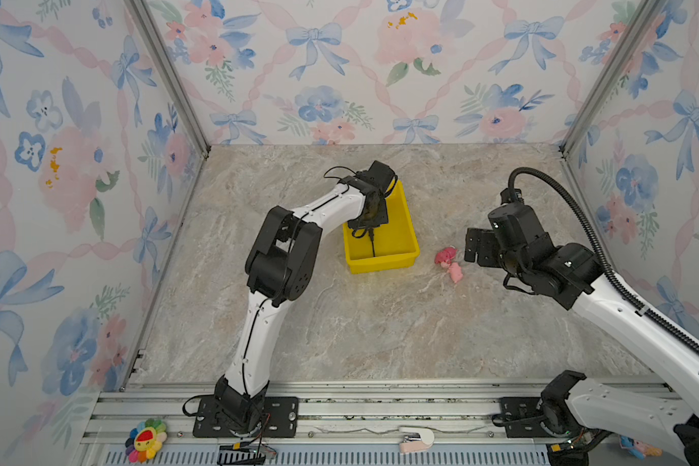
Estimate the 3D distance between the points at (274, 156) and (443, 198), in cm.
54.2
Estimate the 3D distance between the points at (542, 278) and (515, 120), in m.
0.77
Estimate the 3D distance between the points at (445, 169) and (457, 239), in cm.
25.3
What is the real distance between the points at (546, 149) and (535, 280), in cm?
80.6
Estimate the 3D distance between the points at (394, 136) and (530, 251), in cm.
73.5
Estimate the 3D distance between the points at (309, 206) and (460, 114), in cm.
69.5
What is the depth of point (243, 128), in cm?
120.9
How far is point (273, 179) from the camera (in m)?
1.15
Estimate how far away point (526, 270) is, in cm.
55.9
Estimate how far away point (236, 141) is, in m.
1.25
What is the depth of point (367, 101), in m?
1.13
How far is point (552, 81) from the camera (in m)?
1.07
